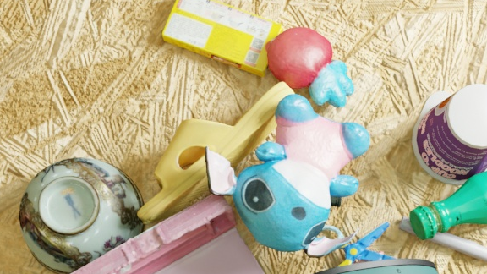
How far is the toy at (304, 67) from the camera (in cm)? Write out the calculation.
Edge pixels: (272, 39), (353, 92)
Physical size ≈ 13.2 cm
Size in pixels = sqrt((353 - 272)^2 + (92 - 39)^2) = 97 px
Focal length ≈ 780 px
Depth = focal length * physical size / size in pixels = 780 * 13.2 / 97 = 106.1 cm
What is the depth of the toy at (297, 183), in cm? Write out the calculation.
Edge pixels: (248, 230), (363, 127)
Physical size ≈ 19.2 cm
Size in pixels = sqrt((363 - 248)^2 + (230 - 127)^2) = 154 px
Depth = focal length * physical size / size in pixels = 780 * 19.2 / 154 = 97.2 cm
